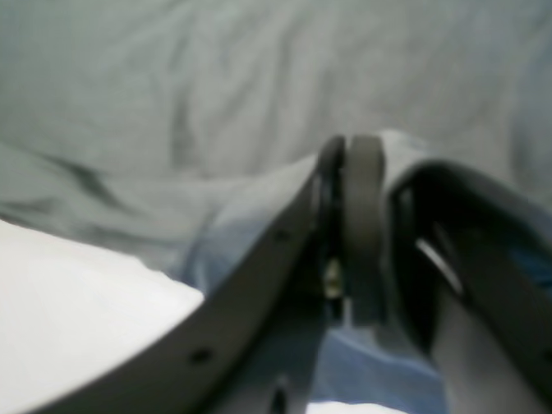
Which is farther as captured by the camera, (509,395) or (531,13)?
(531,13)

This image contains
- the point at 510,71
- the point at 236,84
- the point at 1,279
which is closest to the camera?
the point at 510,71

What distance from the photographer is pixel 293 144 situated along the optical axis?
25.4 centimetres

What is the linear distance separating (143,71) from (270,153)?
0.448ft

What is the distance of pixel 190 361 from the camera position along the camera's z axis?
60 millimetres

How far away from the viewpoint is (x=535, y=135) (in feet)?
0.563

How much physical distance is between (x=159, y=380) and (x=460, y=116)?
18.5 cm

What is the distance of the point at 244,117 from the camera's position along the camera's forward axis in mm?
278

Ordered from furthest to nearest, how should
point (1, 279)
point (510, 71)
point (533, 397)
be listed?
point (1, 279)
point (510, 71)
point (533, 397)

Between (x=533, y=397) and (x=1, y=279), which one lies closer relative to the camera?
(x=533, y=397)

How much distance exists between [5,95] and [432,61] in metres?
0.387

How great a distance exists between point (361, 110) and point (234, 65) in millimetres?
98

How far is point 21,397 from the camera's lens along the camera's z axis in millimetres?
368

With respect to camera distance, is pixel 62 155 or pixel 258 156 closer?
pixel 258 156

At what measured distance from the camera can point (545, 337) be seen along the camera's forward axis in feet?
0.181

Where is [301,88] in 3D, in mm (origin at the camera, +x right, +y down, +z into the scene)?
(16, -68, 259)

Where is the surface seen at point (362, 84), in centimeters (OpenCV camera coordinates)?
(4.8, -6.8, 24.3)

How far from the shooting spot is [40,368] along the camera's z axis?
364mm

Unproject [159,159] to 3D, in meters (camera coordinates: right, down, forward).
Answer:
(-0.071, -0.030, 0.310)

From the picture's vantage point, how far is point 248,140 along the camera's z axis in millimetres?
273

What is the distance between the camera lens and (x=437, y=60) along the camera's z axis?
223mm

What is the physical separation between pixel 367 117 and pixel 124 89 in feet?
0.641

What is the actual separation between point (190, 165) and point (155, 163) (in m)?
0.030
